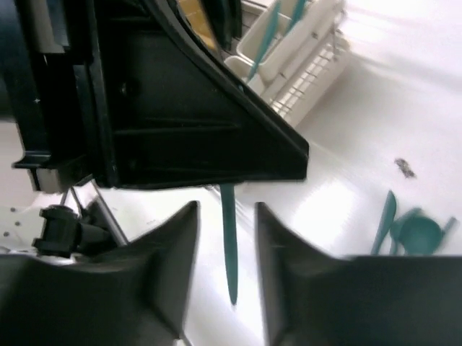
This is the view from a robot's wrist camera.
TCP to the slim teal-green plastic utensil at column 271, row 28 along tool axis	25.4 centimeters
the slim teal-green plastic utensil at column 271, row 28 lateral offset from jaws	right: 4.4 centimeters
